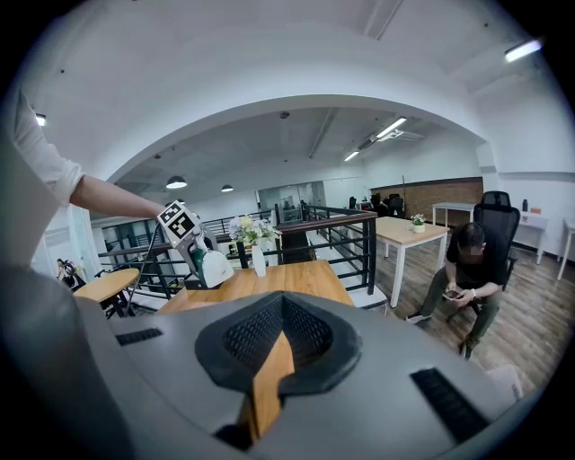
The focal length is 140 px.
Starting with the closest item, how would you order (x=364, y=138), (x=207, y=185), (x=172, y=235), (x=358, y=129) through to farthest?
(x=172, y=235) < (x=358, y=129) < (x=364, y=138) < (x=207, y=185)

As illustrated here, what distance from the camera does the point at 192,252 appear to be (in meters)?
0.346

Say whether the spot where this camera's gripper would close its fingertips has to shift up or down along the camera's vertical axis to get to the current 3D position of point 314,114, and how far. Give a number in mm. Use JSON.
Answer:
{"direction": "up", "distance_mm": 3091}

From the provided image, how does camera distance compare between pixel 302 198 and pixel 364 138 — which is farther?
pixel 302 198

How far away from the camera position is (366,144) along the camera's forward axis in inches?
145.18

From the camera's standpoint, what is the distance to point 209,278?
1.046ft

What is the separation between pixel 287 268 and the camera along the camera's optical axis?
0.925 metres

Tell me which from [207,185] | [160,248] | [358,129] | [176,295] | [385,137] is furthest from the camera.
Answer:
[207,185]

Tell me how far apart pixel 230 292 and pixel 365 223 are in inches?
54.15

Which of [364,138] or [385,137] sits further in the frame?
[364,138]

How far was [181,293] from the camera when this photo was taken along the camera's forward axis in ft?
2.290

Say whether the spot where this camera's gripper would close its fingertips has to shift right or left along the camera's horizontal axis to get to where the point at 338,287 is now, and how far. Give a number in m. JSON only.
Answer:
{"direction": "right", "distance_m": 0.270}

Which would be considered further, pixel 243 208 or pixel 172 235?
pixel 243 208

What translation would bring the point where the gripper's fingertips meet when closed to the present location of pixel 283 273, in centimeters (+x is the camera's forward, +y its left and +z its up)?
(75.5, 0.5, -25.0)

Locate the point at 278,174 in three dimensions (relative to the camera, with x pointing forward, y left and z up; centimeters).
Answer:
(598.5, 28.6, 239.8)

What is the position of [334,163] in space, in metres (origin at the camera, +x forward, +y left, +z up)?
(5.811, -2.304, 2.949)

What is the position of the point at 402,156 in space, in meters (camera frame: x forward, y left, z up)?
(3.621, -4.136, 2.496)

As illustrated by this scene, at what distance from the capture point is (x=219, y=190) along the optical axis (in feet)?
20.044

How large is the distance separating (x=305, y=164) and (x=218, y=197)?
4379mm

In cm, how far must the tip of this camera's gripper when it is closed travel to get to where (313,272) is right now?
76.5

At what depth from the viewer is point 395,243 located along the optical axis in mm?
1043

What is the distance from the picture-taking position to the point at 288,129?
12.114ft

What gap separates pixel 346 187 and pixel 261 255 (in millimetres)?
6323

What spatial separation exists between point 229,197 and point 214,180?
1163mm

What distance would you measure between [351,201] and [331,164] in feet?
6.391

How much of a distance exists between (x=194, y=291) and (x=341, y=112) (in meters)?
4.513

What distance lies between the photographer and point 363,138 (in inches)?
166.51
